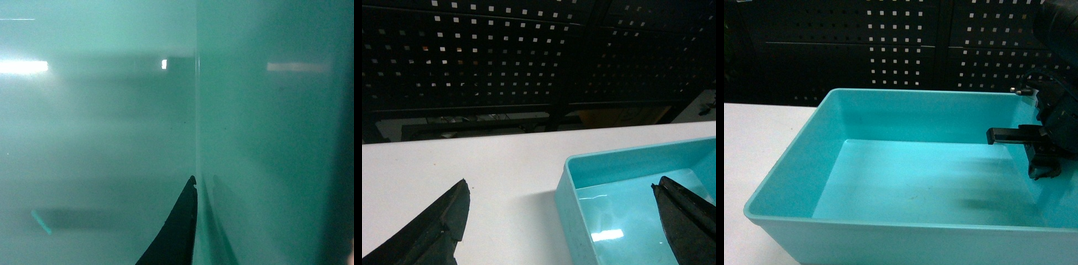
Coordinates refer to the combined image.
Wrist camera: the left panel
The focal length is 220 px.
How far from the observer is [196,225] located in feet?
0.24

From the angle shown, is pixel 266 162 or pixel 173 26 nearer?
pixel 266 162

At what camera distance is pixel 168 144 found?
123 mm

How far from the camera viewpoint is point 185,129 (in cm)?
12.1

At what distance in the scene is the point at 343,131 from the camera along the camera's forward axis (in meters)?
0.04

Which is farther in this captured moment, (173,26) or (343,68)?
(173,26)

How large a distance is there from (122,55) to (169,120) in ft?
0.14

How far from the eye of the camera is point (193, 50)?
0.365 feet

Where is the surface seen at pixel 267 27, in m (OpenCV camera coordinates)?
(0.021, -0.027, 0.053)

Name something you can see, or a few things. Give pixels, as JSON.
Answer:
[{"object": "wall", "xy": [249, 138]}]

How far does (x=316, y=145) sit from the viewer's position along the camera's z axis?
4.5cm

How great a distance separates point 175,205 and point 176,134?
0.05m

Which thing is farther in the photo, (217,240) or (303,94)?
(217,240)

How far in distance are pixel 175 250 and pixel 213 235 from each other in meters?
0.01

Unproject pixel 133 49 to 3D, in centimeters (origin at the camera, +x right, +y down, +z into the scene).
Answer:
(-2.4, -4.5, 11.2)

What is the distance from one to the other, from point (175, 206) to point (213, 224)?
1.5 centimetres

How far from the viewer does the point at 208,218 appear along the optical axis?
0.08 meters

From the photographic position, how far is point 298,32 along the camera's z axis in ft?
0.14
